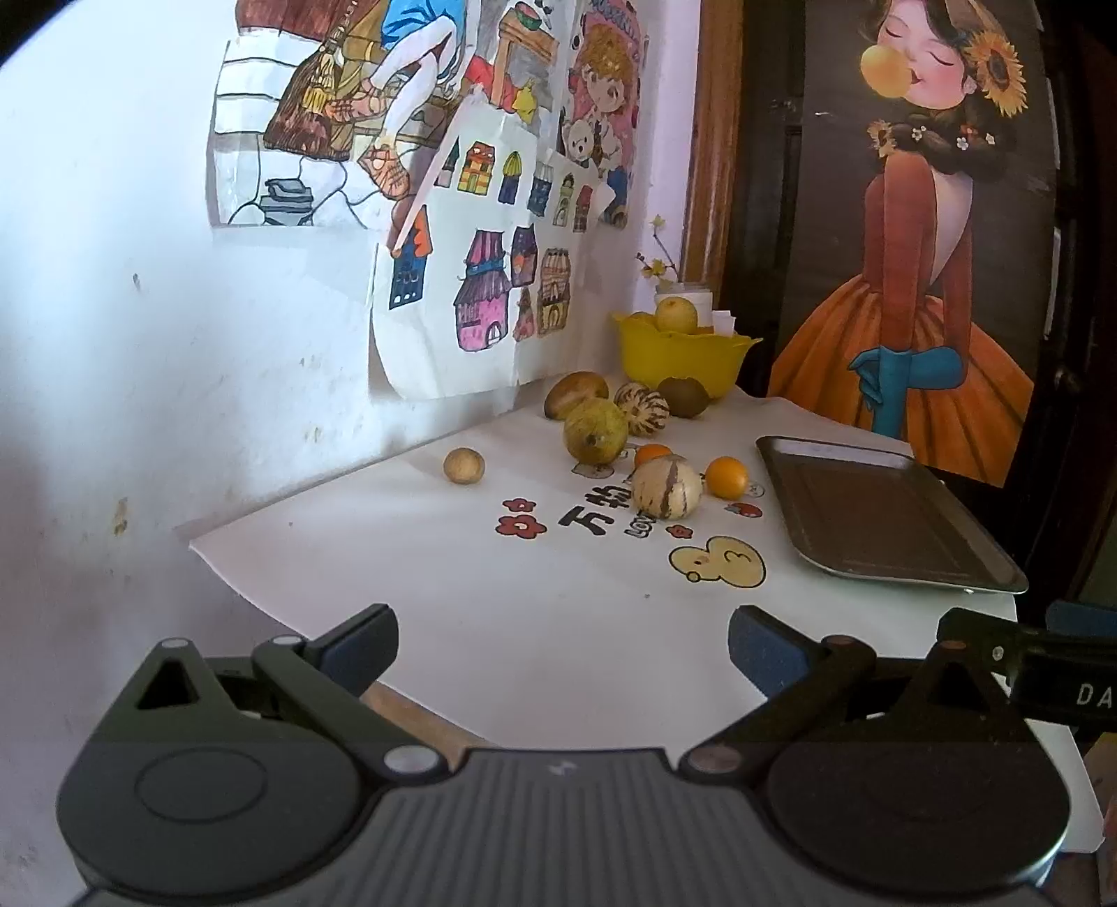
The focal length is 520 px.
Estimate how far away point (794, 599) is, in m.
0.271
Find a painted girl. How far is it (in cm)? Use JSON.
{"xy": [893, 360], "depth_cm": 84.6}
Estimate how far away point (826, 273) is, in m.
0.851
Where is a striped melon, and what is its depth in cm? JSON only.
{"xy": [664, 486], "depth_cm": 33.3}
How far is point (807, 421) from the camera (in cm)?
68.4
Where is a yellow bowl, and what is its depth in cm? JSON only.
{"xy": [653, 354], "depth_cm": 65.5}
